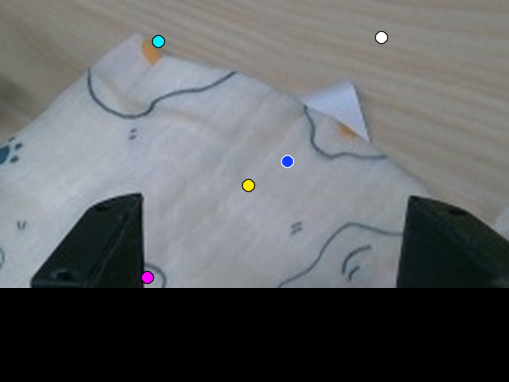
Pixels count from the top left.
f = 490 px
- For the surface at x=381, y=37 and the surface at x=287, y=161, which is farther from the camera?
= surface at x=381, y=37
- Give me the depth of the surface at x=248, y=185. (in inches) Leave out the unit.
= 6
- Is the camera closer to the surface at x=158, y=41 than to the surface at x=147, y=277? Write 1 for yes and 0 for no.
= 0
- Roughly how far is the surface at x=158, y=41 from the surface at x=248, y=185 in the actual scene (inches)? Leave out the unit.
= 4
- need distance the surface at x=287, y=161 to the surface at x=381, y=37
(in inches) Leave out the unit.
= 3
